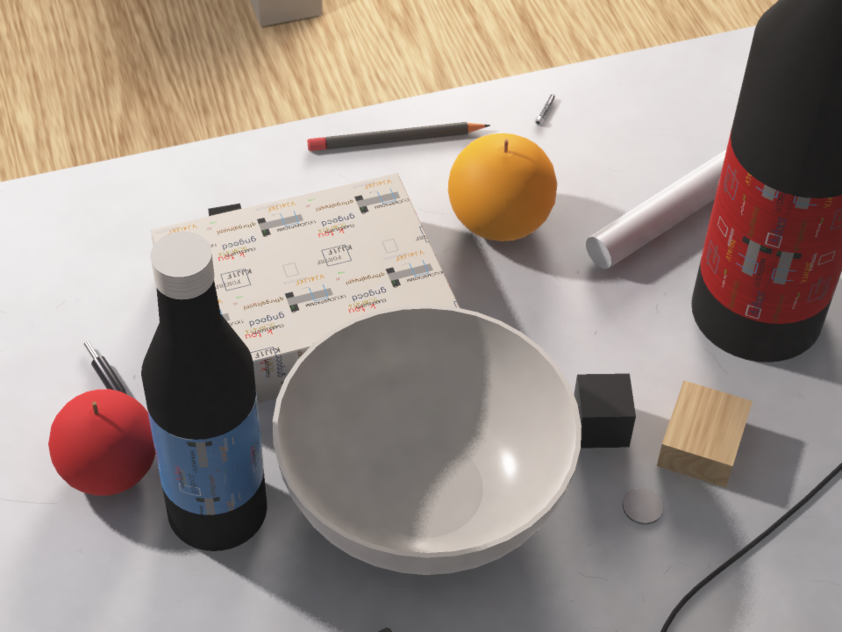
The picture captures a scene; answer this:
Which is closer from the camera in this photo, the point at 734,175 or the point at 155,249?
the point at 155,249

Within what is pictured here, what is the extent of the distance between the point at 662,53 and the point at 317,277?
1.224 feet

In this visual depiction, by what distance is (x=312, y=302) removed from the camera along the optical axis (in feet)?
3.34

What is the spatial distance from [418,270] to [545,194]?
106 millimetres

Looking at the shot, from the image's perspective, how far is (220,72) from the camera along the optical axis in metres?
2.13

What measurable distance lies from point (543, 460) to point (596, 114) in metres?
0.34

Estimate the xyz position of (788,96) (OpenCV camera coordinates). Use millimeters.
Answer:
(202, -120, 883)

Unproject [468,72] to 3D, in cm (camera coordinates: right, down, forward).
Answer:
(6.4, -32.4, 214.1)

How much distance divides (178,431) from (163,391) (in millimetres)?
29

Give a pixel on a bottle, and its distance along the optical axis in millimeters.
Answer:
[202,404], 842 millimeters

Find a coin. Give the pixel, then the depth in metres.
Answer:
(643, 506), 0.976 metres

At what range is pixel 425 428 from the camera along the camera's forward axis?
1004mm

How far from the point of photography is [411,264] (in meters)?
1.04

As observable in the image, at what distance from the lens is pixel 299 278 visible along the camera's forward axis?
102.9 cm

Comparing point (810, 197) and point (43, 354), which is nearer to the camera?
point (810, 197)

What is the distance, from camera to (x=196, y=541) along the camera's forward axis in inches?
37.25

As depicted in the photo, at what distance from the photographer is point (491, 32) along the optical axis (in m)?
2.19

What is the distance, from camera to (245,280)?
102.8cm
